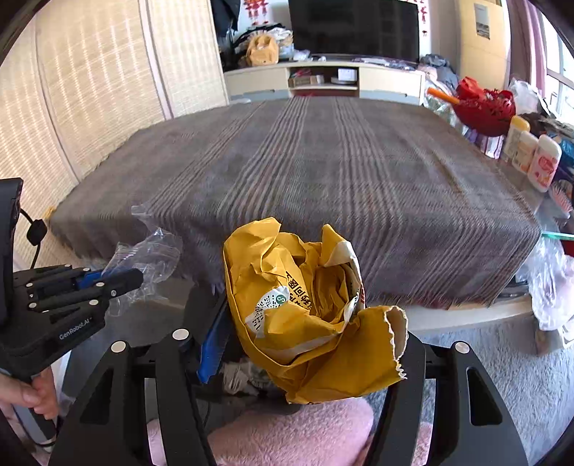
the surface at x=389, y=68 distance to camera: 109.3 centimetres
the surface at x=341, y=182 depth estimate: 23.7 centimetres
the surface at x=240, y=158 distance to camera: 30.6 centimetres
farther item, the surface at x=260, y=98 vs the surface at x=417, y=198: The surface at x=260, y=98
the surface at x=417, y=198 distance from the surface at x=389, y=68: 150.0 centimetres
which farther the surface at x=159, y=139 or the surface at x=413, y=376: The surface at x=159, y=139
